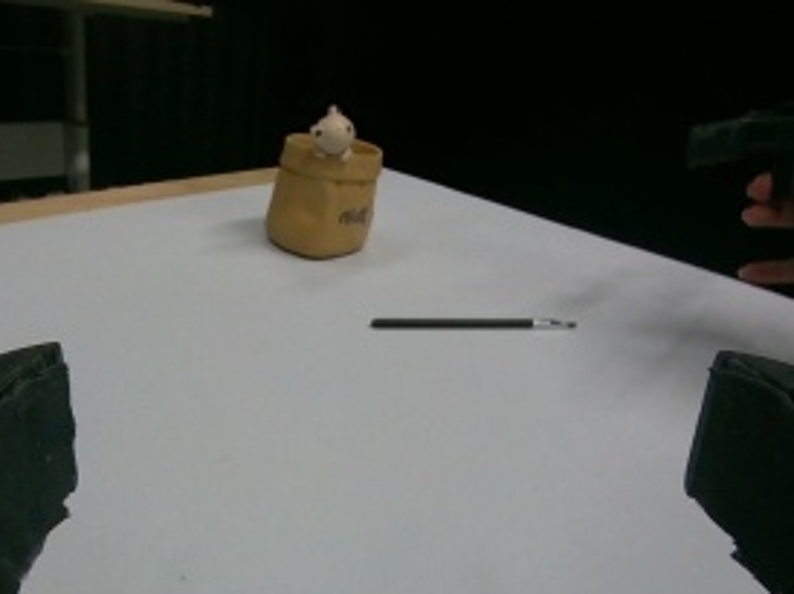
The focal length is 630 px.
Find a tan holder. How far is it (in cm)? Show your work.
Position in the image: (320, 215)
Edges: (272, 188), (372, 205)
Size in pixels = √((372 − 272)² + (205 − 188)²) = 101 px
Physical size ≈ 7.6 cm
Depth = focal length × physical size ÷ size in pixels = 630 × 7.6 ÷ 101 = 47.4 cm
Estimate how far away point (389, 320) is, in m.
0.393
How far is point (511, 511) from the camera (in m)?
0.256
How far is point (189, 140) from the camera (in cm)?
237.9
